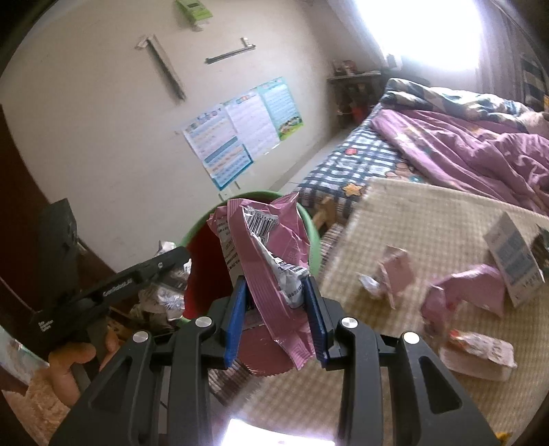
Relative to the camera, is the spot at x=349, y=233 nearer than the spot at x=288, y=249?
No.
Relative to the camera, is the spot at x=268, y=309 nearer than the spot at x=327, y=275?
Yes.
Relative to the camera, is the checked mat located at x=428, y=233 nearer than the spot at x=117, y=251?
Yes.
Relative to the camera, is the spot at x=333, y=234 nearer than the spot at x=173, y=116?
Yes.
